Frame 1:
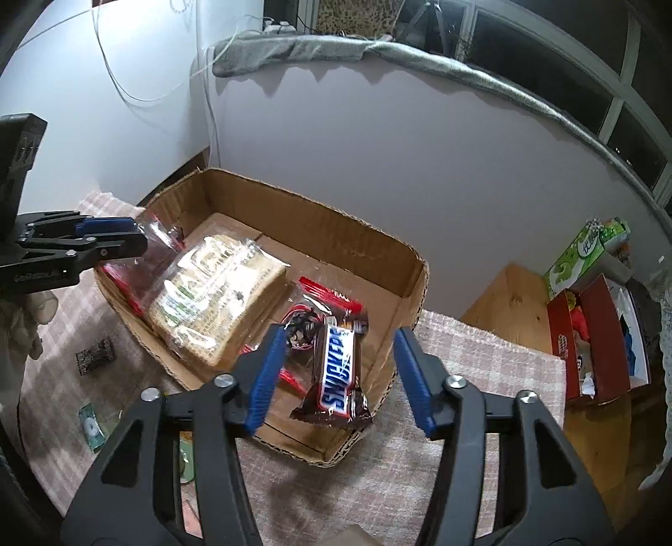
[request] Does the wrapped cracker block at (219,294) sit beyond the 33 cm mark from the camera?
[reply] No
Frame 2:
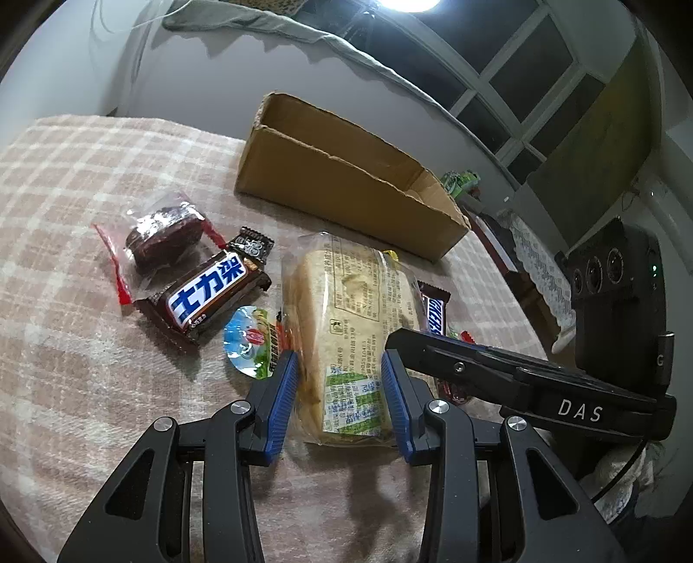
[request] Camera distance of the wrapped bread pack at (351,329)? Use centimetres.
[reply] 12.7 cm
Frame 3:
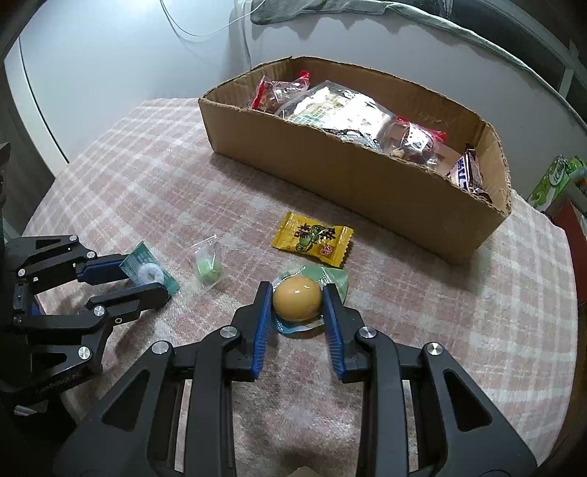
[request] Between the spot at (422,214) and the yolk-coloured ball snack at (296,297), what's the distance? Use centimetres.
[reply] 9.0 cm
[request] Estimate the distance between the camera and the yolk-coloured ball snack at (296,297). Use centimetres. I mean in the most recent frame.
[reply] 11.2 cm
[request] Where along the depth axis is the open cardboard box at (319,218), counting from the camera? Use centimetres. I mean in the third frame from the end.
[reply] 22.6 cm
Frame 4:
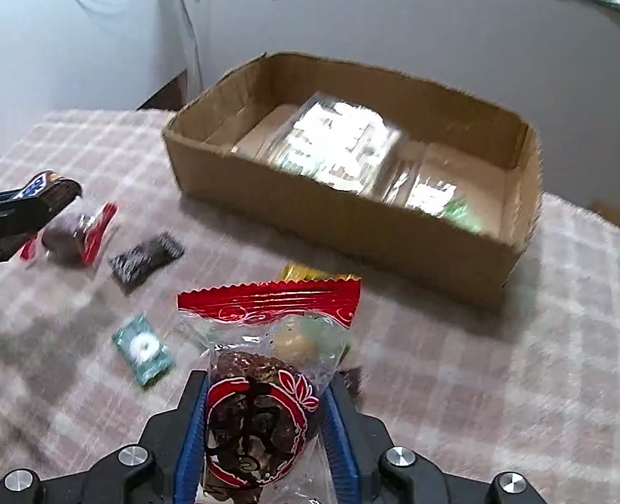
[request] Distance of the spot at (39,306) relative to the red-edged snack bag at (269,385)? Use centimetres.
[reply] 22.8 cm
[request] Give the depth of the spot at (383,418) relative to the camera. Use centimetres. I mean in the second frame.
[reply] 11.1 cm
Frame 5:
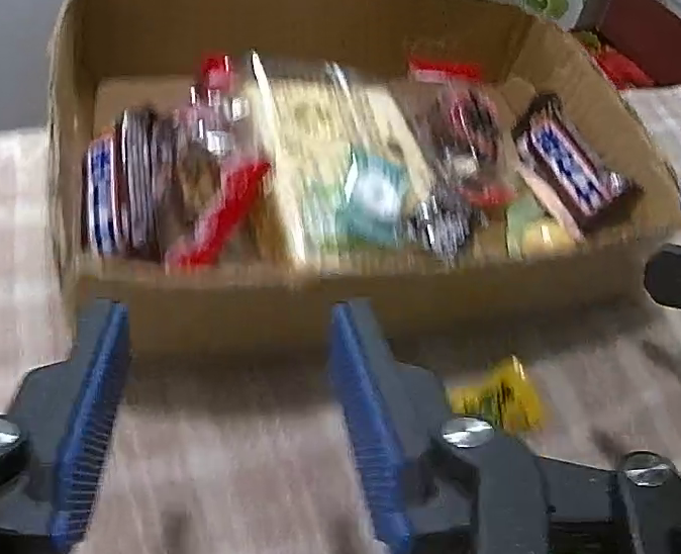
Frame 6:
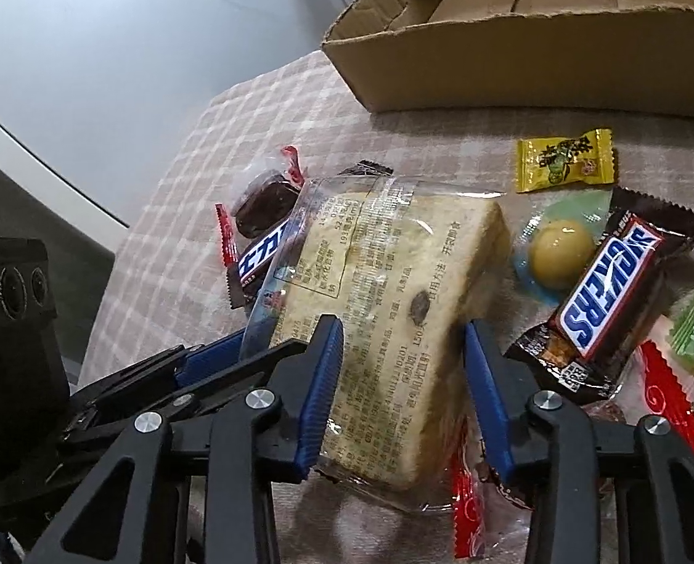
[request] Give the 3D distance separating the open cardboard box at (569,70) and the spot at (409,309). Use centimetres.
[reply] 13.2 cm
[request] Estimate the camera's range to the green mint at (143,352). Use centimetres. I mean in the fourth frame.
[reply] 20.6 cm
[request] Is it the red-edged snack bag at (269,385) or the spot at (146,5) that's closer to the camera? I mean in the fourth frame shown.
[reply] The red-edged snack bag at (269,385)
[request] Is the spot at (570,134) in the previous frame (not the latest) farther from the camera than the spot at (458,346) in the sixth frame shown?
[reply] Yes
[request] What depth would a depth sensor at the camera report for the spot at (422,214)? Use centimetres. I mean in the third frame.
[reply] 12.4 cm
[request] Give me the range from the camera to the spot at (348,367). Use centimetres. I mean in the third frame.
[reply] 6.6 cm
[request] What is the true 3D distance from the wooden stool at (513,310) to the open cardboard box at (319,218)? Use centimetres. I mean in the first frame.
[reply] 58.8 cm
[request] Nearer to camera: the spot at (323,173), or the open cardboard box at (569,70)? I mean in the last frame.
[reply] The open cardboard box at (569,70)
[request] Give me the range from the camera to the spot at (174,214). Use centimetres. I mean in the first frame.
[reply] 24.0 cm
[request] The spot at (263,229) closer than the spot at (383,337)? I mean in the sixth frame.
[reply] No
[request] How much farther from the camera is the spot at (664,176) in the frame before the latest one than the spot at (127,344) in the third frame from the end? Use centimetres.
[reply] 5.1 cm
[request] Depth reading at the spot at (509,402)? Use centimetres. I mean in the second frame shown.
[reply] 7.6 cm
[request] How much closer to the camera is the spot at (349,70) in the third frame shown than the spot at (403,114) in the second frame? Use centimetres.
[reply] 45.7 cm
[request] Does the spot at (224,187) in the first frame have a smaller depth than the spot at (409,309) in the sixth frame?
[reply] No
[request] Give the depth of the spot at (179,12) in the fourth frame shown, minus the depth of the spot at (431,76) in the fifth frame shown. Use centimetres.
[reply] 40.0 cm
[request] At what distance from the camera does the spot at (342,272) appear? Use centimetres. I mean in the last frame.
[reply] 13.8 cm
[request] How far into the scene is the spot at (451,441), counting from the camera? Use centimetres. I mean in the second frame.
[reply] 6.1 cm
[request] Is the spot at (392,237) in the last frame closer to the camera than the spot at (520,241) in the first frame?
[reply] Yes
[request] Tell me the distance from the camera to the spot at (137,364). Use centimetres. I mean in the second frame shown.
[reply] 9.5 cm
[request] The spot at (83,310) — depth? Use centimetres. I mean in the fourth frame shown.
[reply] 23.0 cm
